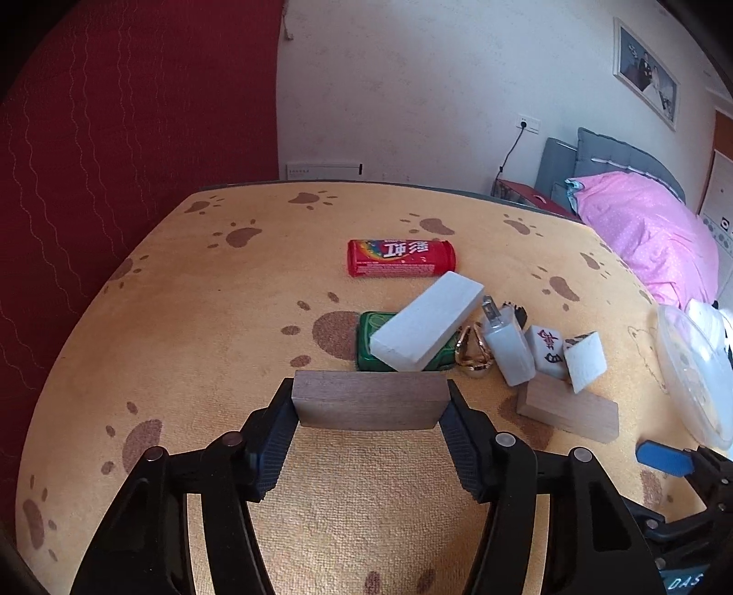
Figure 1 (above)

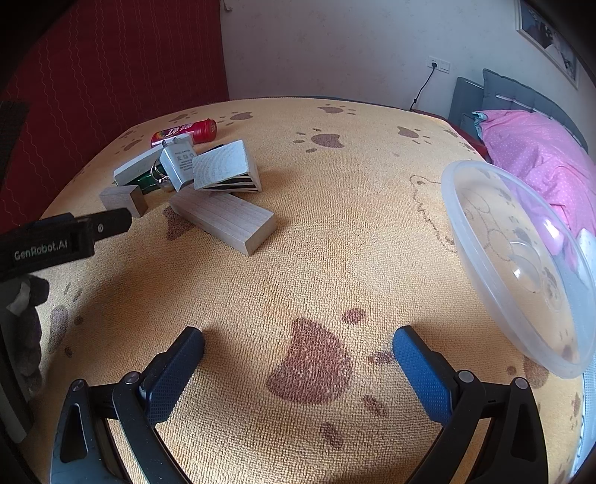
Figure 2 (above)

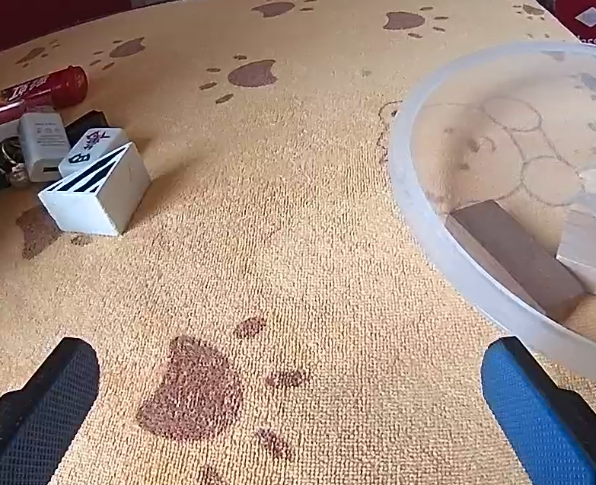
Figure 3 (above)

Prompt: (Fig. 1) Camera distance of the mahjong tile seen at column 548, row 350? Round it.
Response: About 17 cm.

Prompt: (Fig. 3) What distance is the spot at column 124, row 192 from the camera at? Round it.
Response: 23 cm or so.

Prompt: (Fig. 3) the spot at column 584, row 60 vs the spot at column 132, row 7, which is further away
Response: The spot at column 132, row 7, by depth.

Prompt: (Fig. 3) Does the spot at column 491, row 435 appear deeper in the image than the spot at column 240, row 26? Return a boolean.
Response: False

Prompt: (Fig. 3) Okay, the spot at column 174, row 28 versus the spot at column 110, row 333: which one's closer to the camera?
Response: Looks like the spot at column 110, row 333.

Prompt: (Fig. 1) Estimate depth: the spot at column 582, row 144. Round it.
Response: 105 cm.

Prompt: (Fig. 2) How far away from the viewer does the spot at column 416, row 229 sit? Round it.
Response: Its depth is about 16 cm.

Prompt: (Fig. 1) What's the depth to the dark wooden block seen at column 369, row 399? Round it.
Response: Roughly 10 cm from the viewpoint.

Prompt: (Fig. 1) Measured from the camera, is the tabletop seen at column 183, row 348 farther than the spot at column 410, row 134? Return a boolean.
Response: False

